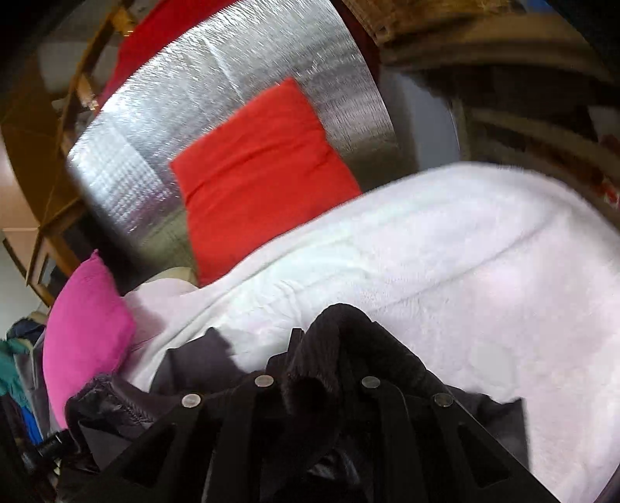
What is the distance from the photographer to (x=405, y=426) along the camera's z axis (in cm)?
5.4

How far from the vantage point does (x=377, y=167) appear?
0.576 meters

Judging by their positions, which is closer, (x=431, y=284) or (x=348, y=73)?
(x=431, y=284)

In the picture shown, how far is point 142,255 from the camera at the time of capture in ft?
2.290

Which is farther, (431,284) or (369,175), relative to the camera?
(369,175)

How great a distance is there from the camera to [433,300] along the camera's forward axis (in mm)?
178

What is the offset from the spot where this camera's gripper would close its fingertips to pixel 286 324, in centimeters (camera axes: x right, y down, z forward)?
(-2.8, 1.4, 10.1)

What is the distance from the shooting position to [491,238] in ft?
0.617

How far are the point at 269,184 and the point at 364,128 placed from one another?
0.301 metres

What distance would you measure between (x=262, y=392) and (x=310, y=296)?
16.8 cm

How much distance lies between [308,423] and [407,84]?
2.286 ft

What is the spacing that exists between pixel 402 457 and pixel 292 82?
59.5cm

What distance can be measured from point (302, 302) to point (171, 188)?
1.939ft

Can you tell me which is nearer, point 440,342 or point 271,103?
point 440,342

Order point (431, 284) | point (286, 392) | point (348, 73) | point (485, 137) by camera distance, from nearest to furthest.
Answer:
point (286, 392), point (431, 284), point (348, 73), point (485, 137)

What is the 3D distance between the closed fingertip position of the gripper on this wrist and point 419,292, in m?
0.110

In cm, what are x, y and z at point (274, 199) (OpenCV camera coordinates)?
(-6.9, -12.6, 39.4)

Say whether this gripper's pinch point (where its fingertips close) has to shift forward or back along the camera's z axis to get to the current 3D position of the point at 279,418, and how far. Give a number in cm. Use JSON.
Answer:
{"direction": "back", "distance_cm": 5.9}

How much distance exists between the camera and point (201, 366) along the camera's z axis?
20.4 cm

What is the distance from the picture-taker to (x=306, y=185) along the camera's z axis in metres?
0.386

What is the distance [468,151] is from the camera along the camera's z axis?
1.791 ft

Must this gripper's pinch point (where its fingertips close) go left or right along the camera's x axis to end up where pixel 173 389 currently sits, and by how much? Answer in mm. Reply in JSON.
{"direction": "left", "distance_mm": 151}

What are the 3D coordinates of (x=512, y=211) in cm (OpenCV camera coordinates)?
(22.6, -7.0, 19.4)

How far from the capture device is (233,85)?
42.0 centimetres

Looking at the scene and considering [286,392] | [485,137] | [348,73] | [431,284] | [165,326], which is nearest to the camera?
[286,392]

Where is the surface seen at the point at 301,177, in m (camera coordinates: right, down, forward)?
(-0.021, -0.164, 0.388)

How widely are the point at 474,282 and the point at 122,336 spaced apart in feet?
1.324
